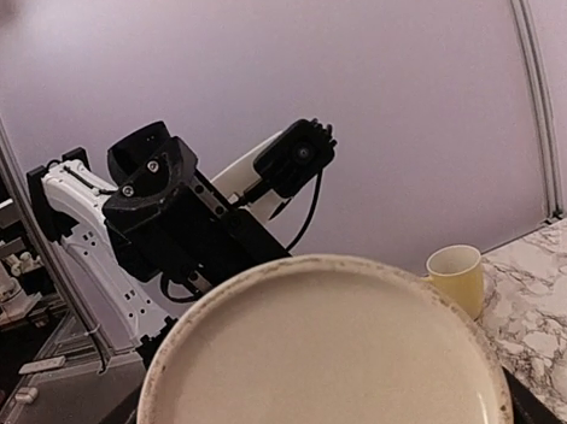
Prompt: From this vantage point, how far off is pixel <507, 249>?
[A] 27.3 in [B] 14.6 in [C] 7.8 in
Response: [A] 27.3 in

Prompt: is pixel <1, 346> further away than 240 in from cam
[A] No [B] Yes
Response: [A] No

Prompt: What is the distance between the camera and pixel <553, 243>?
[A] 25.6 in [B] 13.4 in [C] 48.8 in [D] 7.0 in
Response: [A] 25.6 in

